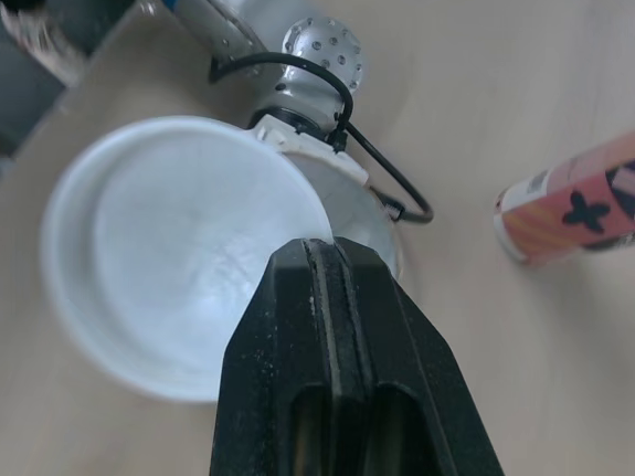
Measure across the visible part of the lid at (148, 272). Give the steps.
Physical size ≈ 6.4 cm
Opposite edges: (90, 357), (245, 134)
Size in the image = √((245 - 90)² + (357 - 134)²) = 272 px
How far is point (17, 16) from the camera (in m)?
0.868
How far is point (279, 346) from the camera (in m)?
0.060
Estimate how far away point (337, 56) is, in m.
0.248
